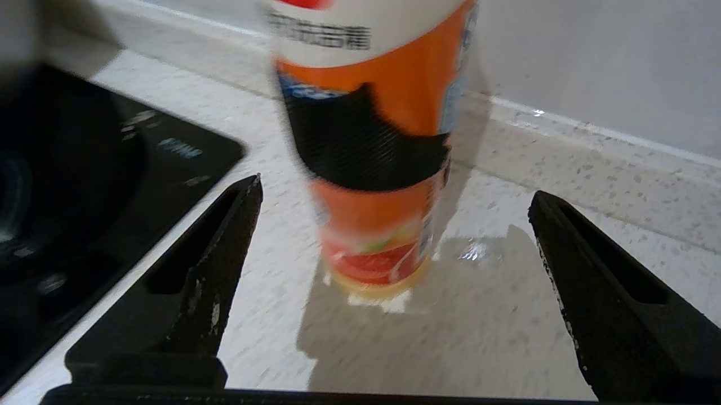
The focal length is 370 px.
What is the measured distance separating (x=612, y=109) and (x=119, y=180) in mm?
300

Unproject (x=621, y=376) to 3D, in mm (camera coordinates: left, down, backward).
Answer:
(-52, 34, -72)

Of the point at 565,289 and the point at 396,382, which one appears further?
the point at 396,382

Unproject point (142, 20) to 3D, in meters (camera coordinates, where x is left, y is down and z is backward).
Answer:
(0.184, -0.157, -0.304)

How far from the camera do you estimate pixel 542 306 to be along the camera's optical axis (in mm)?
184

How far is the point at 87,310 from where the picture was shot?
0.181 metres

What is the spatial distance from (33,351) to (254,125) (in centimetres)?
18.0

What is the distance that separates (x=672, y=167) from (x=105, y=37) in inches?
17.73

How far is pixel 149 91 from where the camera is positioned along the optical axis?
0.967ft

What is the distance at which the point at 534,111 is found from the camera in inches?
8.78

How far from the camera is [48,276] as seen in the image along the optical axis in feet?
0.632

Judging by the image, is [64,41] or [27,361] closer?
[27,361]

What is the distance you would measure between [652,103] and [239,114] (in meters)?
0.261

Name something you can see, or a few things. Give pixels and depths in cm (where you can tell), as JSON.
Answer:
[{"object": "orange-labelled bottle", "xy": [372, 169]}, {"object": "black cooktop", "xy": [85, 180], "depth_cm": 23.5}]

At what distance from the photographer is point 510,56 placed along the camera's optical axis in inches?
8.44

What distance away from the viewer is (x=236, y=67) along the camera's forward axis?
0.293 meters

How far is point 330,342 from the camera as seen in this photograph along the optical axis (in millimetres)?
177
